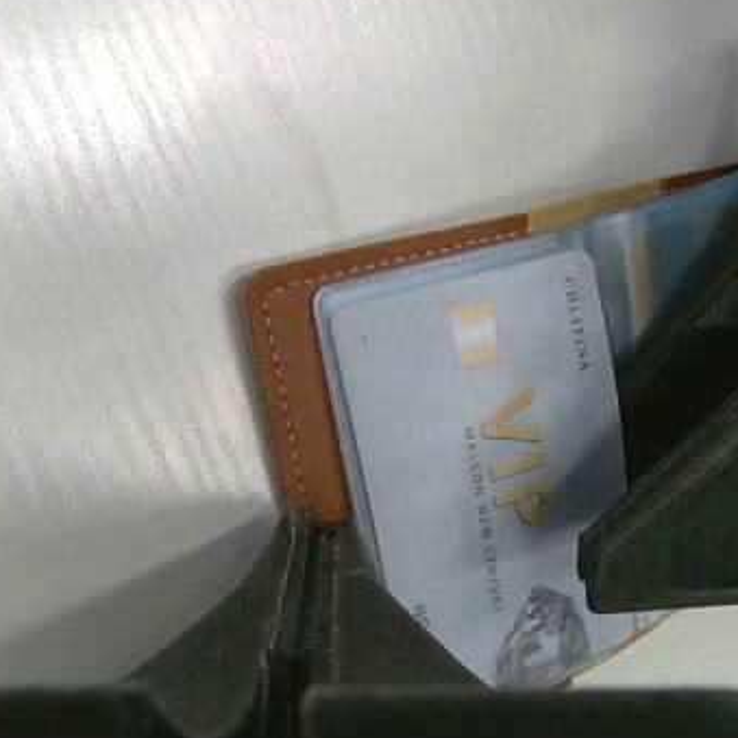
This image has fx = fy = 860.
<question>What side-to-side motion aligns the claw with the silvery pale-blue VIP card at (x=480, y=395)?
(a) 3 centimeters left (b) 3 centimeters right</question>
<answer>b</answer>
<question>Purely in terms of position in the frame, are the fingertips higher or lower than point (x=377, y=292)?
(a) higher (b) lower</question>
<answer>b</answer>
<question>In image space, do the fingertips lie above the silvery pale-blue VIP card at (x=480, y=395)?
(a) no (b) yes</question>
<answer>a</answer>
